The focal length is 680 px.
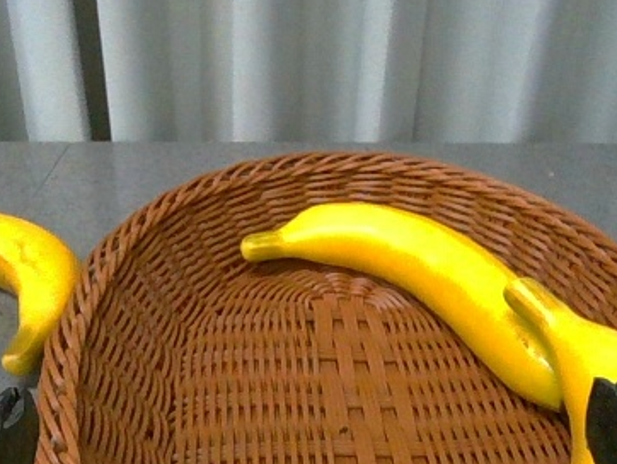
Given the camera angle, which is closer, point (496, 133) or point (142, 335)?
point (142, 335)

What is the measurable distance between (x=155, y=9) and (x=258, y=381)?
40.1 centimetres

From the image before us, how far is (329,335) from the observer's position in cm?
36.0

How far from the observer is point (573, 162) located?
62.1 centimetres

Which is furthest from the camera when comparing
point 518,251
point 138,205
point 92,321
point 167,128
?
point 167,128

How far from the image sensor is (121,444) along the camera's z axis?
255 millimetres

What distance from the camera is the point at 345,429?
302 mm

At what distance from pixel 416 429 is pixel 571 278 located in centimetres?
11.7

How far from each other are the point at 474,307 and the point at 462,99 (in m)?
0.38

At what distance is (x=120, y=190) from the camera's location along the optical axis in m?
0.53

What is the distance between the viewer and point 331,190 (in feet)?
1.38

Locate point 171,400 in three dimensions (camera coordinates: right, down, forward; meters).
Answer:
(-0.064, 0.078, 0.308)

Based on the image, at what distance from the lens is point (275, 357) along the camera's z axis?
1.123 feet

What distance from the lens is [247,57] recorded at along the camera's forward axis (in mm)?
606

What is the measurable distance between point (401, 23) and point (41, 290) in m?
0.40

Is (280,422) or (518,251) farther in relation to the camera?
(518,251)

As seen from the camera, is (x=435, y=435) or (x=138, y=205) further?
(x=138, y=205)

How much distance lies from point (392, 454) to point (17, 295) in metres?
0.21

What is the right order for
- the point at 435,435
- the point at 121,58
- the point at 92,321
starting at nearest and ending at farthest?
the point at 92,321 → the point at 435,435 → the point at 121,58

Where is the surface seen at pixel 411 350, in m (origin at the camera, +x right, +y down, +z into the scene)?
(0.052, 0.061, 0.352)

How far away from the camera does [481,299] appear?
0.33m

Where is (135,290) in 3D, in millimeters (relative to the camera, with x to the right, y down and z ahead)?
(-85, 29, 327)

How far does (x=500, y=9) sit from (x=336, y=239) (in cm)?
34.1
